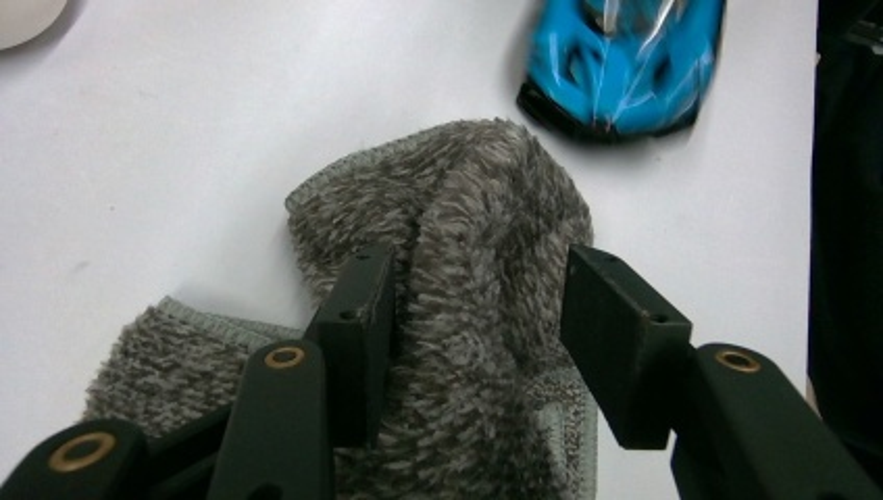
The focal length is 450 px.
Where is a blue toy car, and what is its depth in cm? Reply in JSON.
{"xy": [623, 55], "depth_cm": 16.8}
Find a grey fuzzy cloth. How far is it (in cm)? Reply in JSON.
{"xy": [459, 192], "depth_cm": 9.1}
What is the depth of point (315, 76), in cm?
18.0
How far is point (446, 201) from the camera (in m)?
0.090
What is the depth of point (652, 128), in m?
0.167
